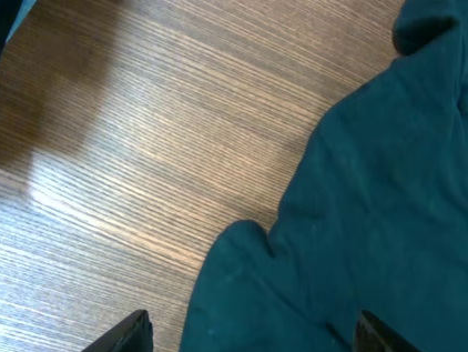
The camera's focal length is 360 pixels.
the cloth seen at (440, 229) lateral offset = Right by 0.136 m
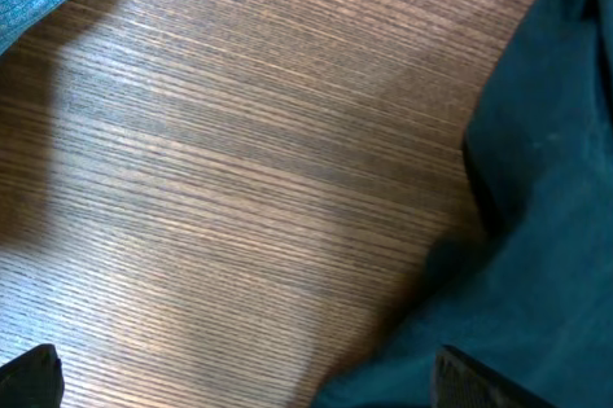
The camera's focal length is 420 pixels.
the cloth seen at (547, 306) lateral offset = Right by 0.120 m
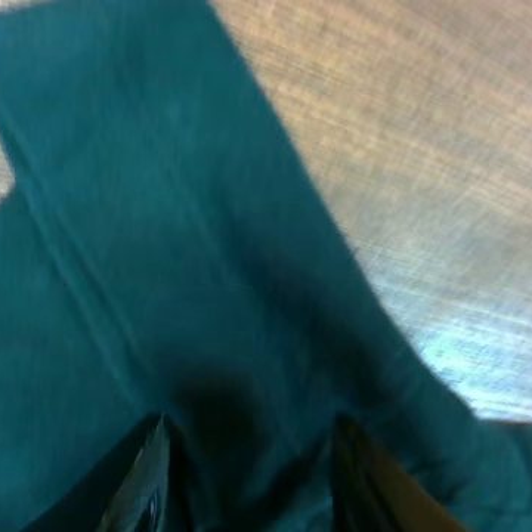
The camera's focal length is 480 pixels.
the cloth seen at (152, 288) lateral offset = Left by 0.021 m
